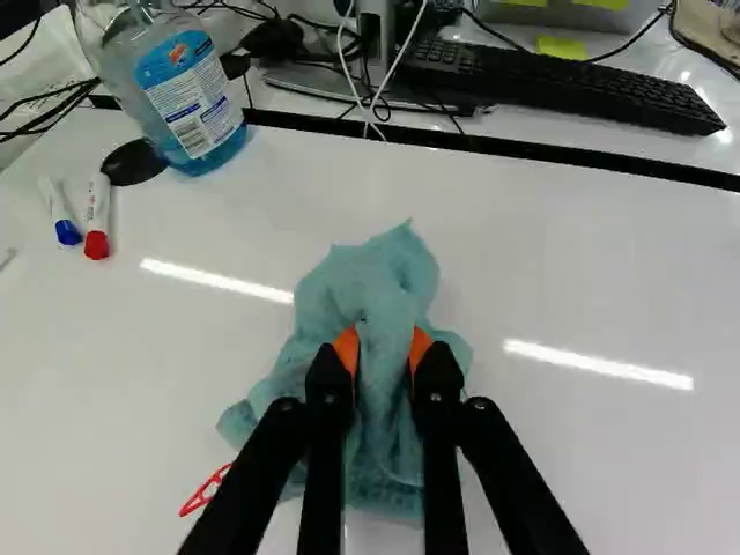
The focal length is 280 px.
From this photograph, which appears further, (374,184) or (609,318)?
(374,184)

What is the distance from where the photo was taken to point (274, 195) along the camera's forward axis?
30.6 cm

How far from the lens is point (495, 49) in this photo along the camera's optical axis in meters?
0.40

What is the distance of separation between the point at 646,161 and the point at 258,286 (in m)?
0.47

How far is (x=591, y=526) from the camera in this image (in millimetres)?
167

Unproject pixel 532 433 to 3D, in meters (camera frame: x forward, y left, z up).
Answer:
(0.193, -0.107, -0.102)

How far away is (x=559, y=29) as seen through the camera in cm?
49.3

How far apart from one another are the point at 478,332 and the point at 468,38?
529 mm

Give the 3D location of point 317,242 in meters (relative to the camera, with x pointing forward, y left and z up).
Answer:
(0.275, 0.063, 0.046)

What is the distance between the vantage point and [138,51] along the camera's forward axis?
228 mm

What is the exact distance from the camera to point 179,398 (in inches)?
8.10

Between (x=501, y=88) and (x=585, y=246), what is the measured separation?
24.6 centimetres

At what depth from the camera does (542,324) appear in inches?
9.15

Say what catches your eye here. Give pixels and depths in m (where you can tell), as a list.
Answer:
- keyboard (567,87): 0.349 m
- towel (376,283)
- tabletop (601,279): 0.252 m
- spray bottle (192,94): 0.268 m

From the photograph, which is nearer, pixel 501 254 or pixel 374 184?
pixel 501 254

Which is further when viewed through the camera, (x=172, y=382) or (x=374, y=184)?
(x=374, y=184)

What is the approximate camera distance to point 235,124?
0.33 meters

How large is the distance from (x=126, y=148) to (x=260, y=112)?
0.17 metres
